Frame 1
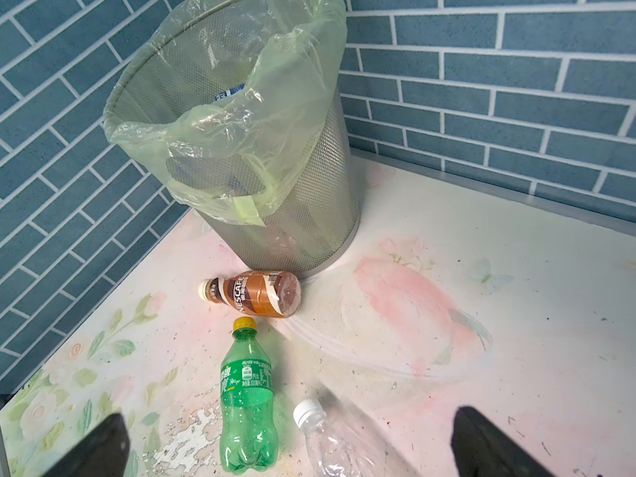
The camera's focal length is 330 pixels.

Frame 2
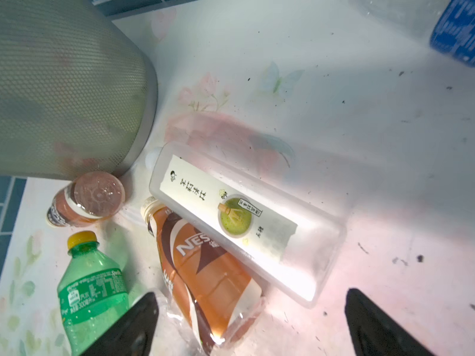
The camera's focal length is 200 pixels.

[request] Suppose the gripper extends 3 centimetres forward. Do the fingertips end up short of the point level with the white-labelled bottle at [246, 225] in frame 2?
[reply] yes
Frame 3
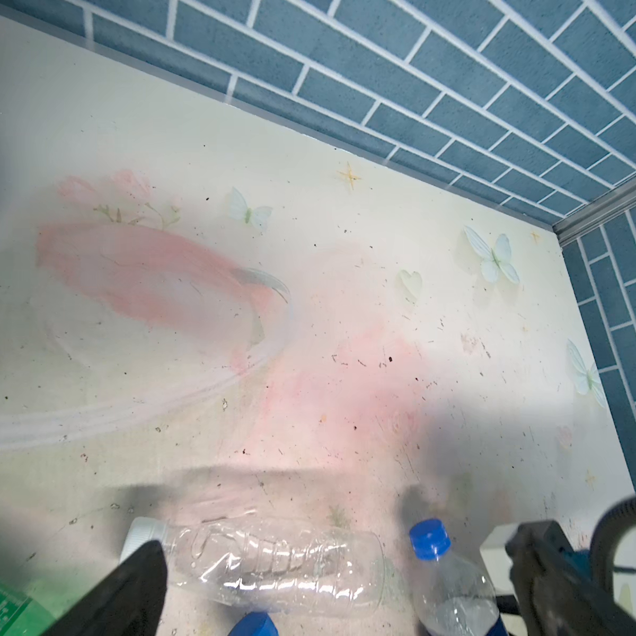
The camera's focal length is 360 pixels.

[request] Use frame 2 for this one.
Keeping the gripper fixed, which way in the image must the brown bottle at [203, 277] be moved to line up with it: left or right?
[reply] right
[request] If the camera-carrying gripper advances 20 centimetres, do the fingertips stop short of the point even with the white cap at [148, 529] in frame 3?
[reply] no
